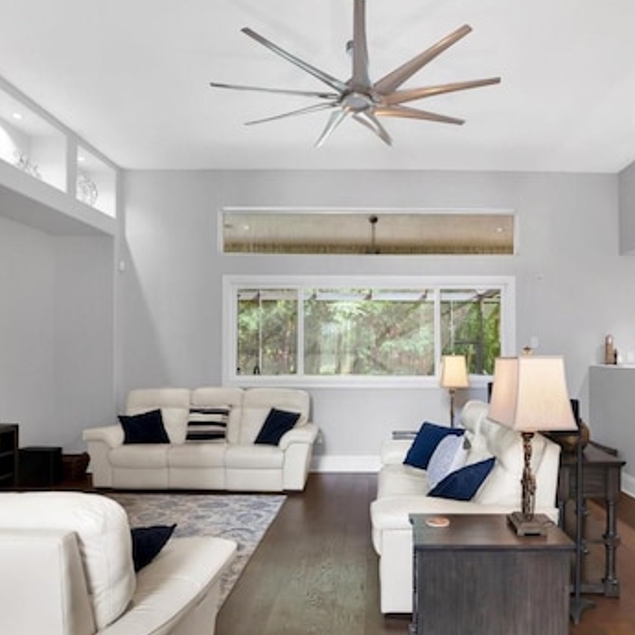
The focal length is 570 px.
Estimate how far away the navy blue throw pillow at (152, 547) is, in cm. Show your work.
Edge pixels: (138, 526), (138, 572)
Actual span ≈ 17.4 cm
Span in pixels = 572 − 526 = 46 px
Depth = focal length × actual span / span in pixels = 570 × 17.4 / 46 = 215.6 cm
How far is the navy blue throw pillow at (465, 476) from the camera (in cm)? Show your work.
Edge pixels: (427, 494), (495, 463)
Actual span ≈ 38.7 cm
Span in pixels = √((495 − 427)² + (494 − 463)²) = 75 px
Depth = focal length × actual span / span in pixels = 570 × 38.7 / 75 = 294.1 cm
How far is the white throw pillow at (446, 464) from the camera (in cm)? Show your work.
Edge pixels: (465, 434), (429, 488)
Actual span ≈ 39.8 cm
Span in pixels = √((465 − 429)² + (488 − 434)²) = 65 px
Depth = focal length × actual span / span in pixels = 570 × 39.8 / 65 = 349.0 cm
